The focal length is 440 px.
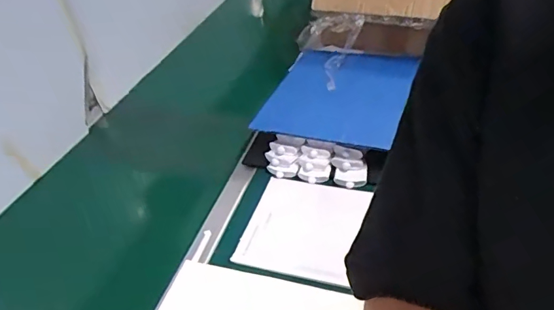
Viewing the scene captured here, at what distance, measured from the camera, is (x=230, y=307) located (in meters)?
0.64

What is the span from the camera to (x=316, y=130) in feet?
3.65

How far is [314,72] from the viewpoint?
102.9 centimetres

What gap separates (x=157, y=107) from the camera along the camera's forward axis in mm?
1113

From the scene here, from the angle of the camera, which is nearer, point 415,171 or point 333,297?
point 415,171

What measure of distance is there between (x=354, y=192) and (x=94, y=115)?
682mm

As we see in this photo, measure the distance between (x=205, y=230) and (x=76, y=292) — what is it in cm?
64.6

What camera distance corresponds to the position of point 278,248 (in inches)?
27.96

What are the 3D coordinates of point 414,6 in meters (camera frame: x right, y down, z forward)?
(0.330, -0.358, 1.069)

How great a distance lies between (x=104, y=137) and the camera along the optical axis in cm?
105.8

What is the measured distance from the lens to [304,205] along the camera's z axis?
77.6 cm

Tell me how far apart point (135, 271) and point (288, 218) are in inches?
27.27

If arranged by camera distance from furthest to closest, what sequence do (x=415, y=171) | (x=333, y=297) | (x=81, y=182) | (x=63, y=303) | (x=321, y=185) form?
(x=63, y=303)
(x=81, y=182)
(x=321, y=185)
(x=333, y=297)
(x=415, y=171)

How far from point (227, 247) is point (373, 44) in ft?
2.19

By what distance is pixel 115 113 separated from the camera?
108.4cm

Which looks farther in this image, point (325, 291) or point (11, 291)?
point (11, 291)

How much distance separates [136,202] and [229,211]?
0.47 metres

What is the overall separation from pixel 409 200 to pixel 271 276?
41.0cm

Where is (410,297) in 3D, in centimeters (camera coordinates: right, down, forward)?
(9.7, 10.4, 32.1)

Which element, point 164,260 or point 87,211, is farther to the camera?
point 164,260

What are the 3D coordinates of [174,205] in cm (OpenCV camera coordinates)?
(-28.3, 13.9, 122.3)

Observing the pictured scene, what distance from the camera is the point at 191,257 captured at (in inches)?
28.53

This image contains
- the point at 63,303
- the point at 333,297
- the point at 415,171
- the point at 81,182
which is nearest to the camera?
the point at 415,171
